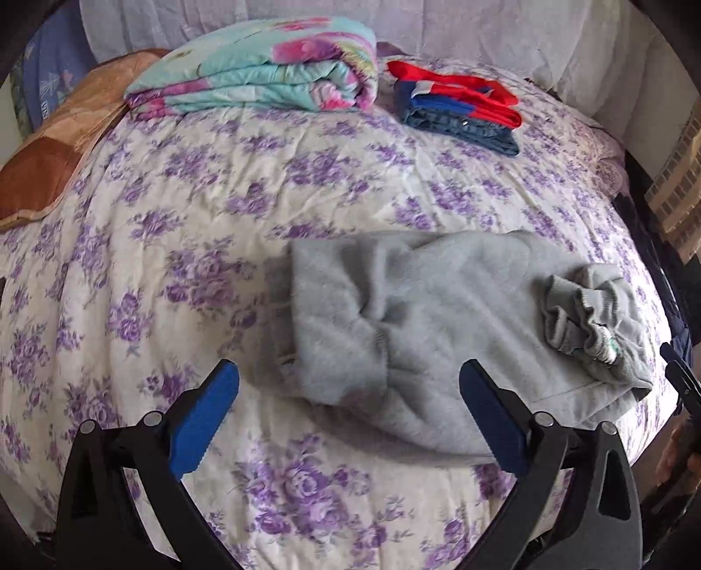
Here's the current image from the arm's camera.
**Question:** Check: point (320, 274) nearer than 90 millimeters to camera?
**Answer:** No.

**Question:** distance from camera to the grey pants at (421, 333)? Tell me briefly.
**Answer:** Roughly 154 millimeters from the viewpoint.

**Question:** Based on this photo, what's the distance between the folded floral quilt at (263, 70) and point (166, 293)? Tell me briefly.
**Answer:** Roughly 343 millimeters in a straight line.

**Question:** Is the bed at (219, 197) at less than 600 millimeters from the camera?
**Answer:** Yes.

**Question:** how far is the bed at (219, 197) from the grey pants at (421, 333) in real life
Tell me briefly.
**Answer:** The distance is about 218 millimeters.

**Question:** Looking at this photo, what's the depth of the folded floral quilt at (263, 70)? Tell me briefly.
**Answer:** Estimated at 285 millimeters.

